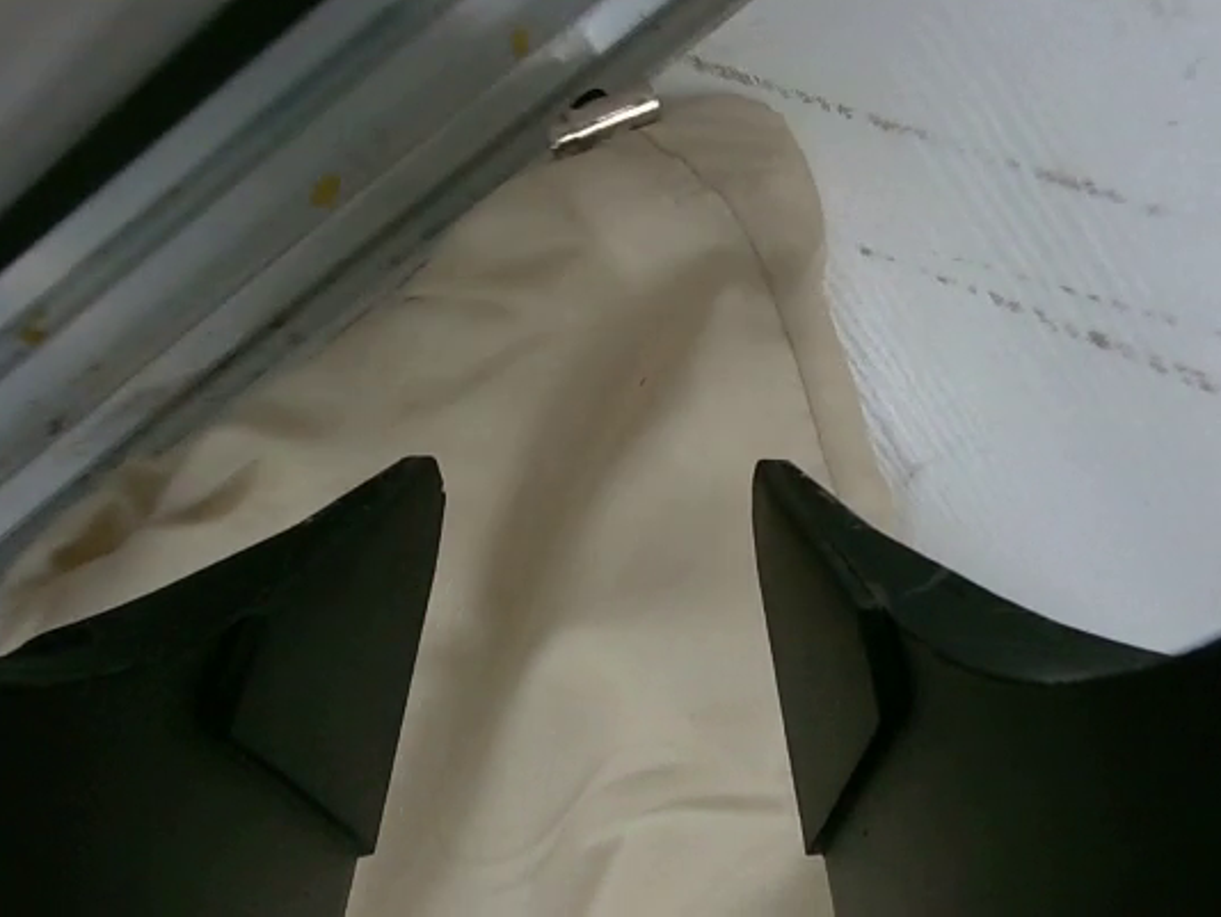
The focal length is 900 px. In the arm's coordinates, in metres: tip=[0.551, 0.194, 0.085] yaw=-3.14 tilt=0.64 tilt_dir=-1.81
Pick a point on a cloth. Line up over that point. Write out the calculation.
Cloth: pixel (609, 339)
Going straight down, the gripper lands at: (573, 384)
Gap right in the image ≈ 0.009 m
Gap up in the image ≈ 0.010 m
Image right, in the arm's axes = (cos(yaw), sin(yaw)) = (cos(-3.14), sin(-3.14)) = (-1.000, -0.002)
Image up, in the arm's axes = (-sin(yaw), cos(yaw)) = (0.002, -1.000)
Move = gap right × image right + gap up × image up = 0.009 × (-1.000, -0.002) + 0.010 × (0.002, -1.000) = (-0.009, -0.010) m
New position = tip + move = (0.551, 0.194) + (-0.009, -0.010) = (0.542, 0.184) m
Length of the move = √((-0.009)² + (-0.010)²) = 0.013 m
Lined up already (within 0.02 m)? 0.013 < 0.02, so yes
